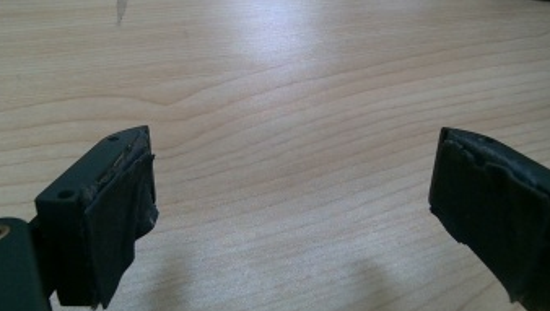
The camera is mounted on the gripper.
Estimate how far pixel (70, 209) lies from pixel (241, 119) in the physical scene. Looks like 9.6 centimetres.
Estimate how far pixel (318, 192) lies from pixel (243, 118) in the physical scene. Looks like 4.6 centimetres.
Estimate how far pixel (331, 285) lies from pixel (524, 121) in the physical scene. Looks like 12.0 centimetres.
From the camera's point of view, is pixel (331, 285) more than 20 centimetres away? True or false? False.
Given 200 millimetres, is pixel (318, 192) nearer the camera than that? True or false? True.
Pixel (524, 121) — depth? I'd estimate 16.2 centimetres.
